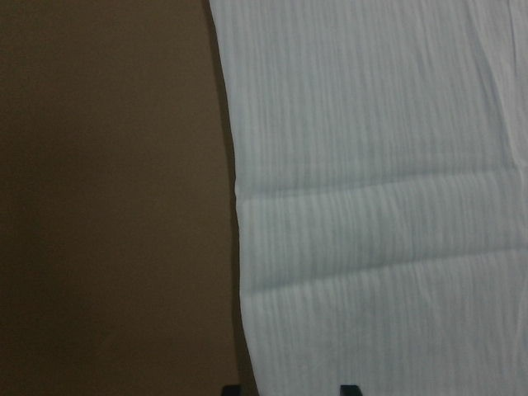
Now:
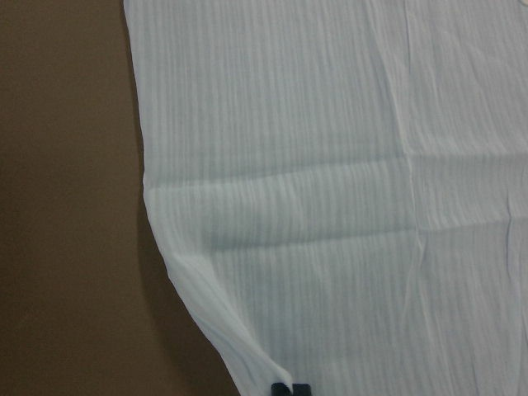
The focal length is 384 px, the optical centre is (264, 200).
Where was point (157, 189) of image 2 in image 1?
[250, 201]
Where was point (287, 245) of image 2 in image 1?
[391, 265]
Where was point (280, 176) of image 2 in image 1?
[380, 186]
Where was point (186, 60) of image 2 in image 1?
[276, 57]
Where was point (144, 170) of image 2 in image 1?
[236, 179]
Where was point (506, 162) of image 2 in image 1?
out of view
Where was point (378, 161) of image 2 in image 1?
[486, 172]
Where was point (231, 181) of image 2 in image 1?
[328, 192]
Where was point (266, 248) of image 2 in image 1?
[369, 269]
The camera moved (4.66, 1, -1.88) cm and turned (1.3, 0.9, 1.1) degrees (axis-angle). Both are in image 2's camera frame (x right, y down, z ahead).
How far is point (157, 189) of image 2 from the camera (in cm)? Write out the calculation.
Match in image 1: (250, 201)
Lens distortion: small
Without the rotation = (250, 201) rotated by (-1.3, -0.9, -1.1) degrees = (244, 210)
Disparity in x = 244 - 157 = 87 px
Pixels from centre = 244 - 264 = -20 px
Depth = (focal length * move right - pixels from centre * move ahead) / disparity = (384 * 4.66 - (-20) * (-1.88)) / 87 = (1789.44 - 37.6) / 87 = 1751.84 / 87 = 20.1 cm
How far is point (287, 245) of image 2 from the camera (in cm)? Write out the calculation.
Match in image 1: (391, 265)
Lens distortion: small
Without the rotation = (391, 265) rotated by (-1.3, -0.9, -1.1) degrees = (386, 271)
Disparity in x = 386 - 287 = 99 px
Pixels from centre = 386 - 264 = 122 px
Depth = (focal length * move right - pixels from centre * move ahead) / disparity = (384 * 4.66 - 122 * (-1.88)) / 99 = (1789.44 - (-229.36)) / 99 = 2018.8 / 99 = 20.4 cm
